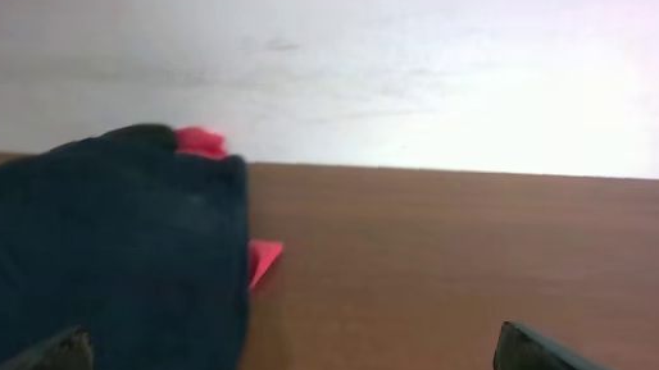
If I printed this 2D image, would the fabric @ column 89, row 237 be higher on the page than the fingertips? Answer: Yes.
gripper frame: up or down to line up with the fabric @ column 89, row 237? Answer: Down.
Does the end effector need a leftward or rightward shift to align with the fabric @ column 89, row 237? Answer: Left.
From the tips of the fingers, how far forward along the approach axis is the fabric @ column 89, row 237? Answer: 0.22 meters.
